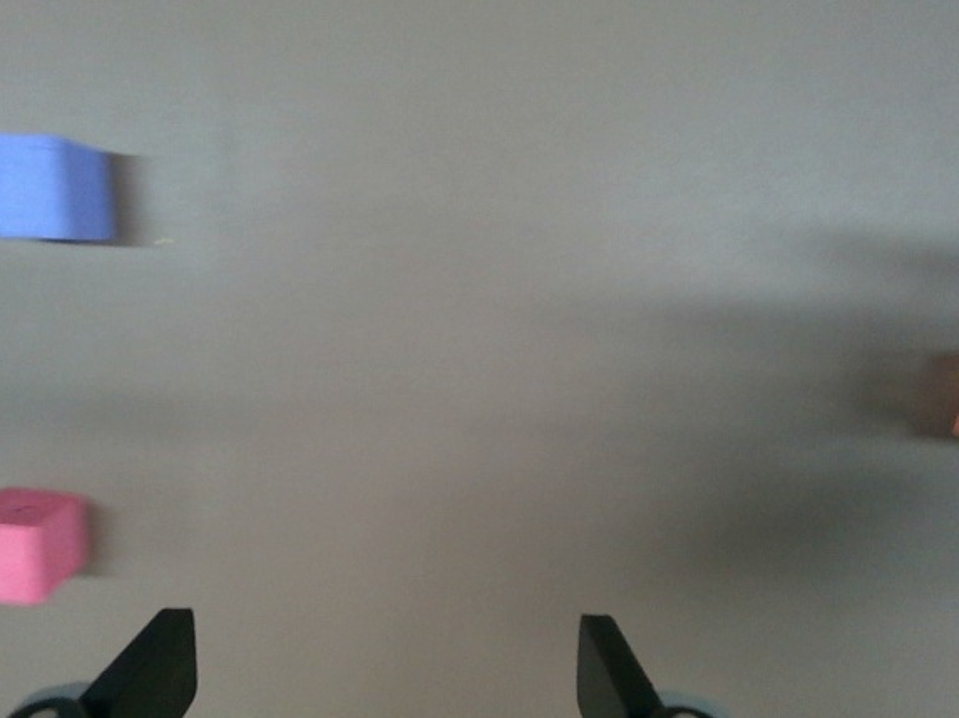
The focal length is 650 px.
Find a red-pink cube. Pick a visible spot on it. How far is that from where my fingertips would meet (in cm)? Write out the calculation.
Where the fingertips would meet: at (388, 650), depth: about 16.4 cm
Red-pink cube: at (14, 544), depth: about 44.1 cm
Ahead = object depth - fingertip depth = 44.1 - 16.4 = 27.7 cm
Right of the fingertips: about -27.4 cm
Down from the fingertips: about 3.3 cm
Distance = sqrt(ahead^2 + right^2 + down^2) = sqrt(27.7^2 + (-27.4)^2 + 3.3^2) = 39.1 cm
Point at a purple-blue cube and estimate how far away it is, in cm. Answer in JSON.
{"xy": [32, 188], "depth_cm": 38.4}
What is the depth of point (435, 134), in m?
0.432
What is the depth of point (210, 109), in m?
0.427
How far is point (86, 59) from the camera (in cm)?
42.0
